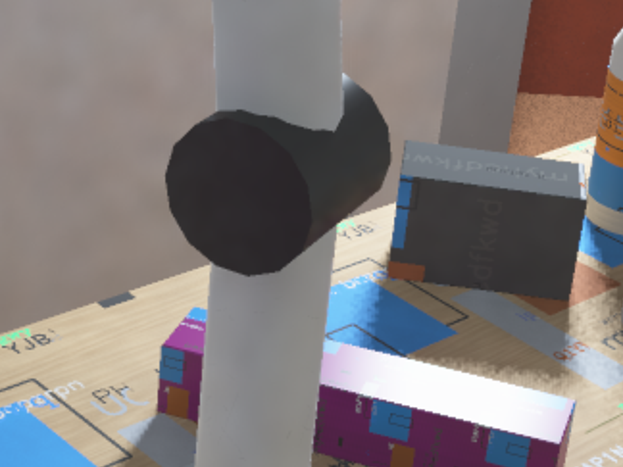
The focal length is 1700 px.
### Is the surface at <535, 410> farther from the camera than the surface at <135, 16>, or is it the other way around?
The surface at <135, 16>

### the depth at the surface at <225, 158>?
610 mm

### For this image, determine the depth of the box at <410, 417>.
782 mm

### closer to camera: the surface at <50, 335> or the surface at <310, 414>?
The surface at <310, 414>

### Tell me the distance from the viewpoint to the surface at <6, 296>.
1125 mm

### Could you estimate how far the surface at <614, 229> is from the camera?
1043 mm

